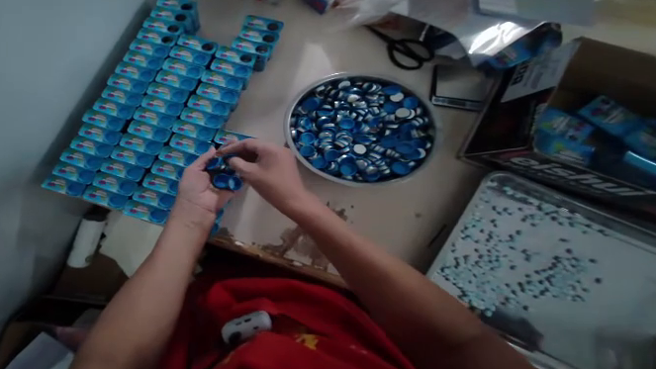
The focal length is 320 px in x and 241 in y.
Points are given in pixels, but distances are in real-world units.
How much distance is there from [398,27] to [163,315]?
83.0 cm

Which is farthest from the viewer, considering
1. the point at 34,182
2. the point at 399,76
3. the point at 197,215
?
the point at 399,76

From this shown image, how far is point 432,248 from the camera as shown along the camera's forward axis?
0.776m

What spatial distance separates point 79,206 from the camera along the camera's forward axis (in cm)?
78.5

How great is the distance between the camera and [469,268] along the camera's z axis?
0.805 m

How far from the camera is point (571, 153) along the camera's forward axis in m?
0.777

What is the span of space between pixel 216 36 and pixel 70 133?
428 millimetres

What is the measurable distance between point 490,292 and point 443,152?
0.362 meters

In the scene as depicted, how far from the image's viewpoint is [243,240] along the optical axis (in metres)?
0.662

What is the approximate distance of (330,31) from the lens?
68.4 centimetres

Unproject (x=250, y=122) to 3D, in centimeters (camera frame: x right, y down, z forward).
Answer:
(-15.3, -16.3, 62.7)

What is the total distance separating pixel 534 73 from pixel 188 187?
2.332ft

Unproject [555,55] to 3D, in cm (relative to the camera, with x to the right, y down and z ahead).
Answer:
(41.1, -33.1, 71.9)

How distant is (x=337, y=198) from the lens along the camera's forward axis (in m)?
0.716

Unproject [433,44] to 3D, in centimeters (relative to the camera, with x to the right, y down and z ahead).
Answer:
(23.5, -42.0, 76.9)

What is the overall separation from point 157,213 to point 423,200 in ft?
1.765

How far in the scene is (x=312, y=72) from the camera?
2.239ft

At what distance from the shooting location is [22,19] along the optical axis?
56.7 centimetres

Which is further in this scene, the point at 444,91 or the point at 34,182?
the point at 444,91

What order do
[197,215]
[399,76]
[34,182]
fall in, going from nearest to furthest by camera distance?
[197,215] → [34,182] → [399,76]

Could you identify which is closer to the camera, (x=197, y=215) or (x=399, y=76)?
(x=197, y=215)

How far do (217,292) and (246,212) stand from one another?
0.631ft
